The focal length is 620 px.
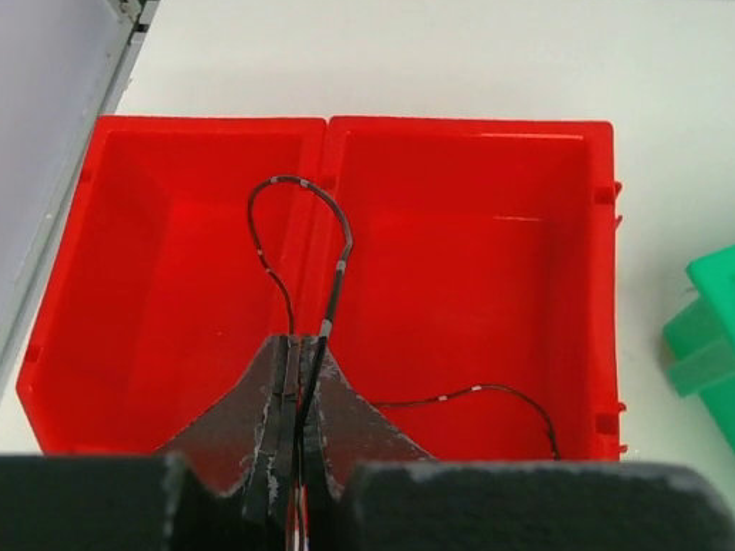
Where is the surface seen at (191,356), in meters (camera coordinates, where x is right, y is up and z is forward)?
(-0.095, -0.044, 0.327)

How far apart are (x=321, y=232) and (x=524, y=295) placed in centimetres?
11.5

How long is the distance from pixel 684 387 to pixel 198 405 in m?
0.228

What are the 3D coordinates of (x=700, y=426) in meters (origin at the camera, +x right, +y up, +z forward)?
(0.146, -0.067, 0.287)

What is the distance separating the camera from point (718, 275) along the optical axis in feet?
0.753

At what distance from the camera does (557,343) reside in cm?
28.3

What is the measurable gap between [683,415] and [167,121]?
0.274 metres

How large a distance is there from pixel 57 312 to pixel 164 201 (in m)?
0.109

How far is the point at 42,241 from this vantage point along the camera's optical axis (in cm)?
42.0

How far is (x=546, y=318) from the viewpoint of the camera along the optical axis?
0.306 metres

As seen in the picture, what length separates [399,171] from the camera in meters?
0.302

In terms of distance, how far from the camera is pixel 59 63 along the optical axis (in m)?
0.422

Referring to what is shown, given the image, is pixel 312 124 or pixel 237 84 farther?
pixel 237 84

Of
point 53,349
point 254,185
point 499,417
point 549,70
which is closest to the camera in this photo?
point 53,349

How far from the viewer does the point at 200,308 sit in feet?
1.104

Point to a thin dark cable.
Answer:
[346, 244]

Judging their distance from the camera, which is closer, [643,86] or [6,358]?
[643,86]

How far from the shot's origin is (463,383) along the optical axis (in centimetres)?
30.5
